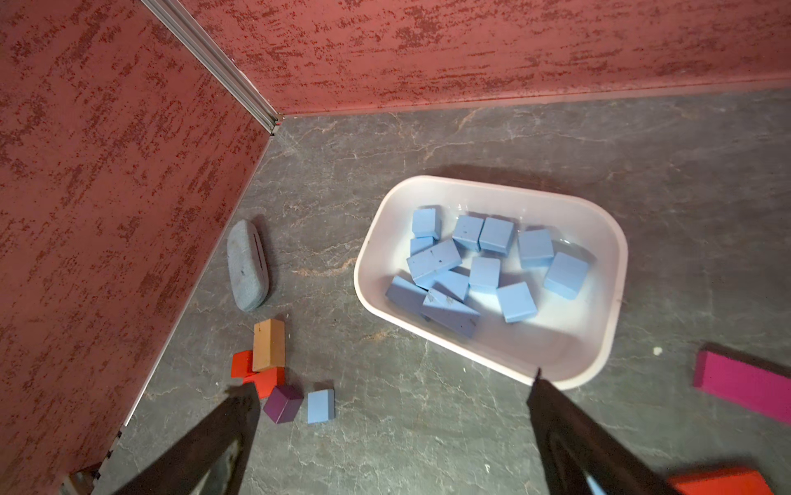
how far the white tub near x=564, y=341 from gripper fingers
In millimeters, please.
approx. 248 mm

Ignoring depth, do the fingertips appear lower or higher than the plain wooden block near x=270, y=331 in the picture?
lower

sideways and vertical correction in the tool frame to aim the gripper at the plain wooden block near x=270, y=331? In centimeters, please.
left: 16.7 cm, then down: 18.3 cm

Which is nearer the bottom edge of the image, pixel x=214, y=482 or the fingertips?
pixel x=214, y=482

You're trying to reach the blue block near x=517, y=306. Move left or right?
right

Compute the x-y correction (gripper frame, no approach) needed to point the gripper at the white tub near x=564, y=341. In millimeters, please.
right: 169 mm, then down: 114 mm

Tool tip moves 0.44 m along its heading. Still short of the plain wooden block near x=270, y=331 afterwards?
no

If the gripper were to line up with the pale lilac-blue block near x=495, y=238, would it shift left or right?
right

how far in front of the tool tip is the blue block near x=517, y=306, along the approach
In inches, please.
approx. 6.1 in

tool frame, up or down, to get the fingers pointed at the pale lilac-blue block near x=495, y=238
down

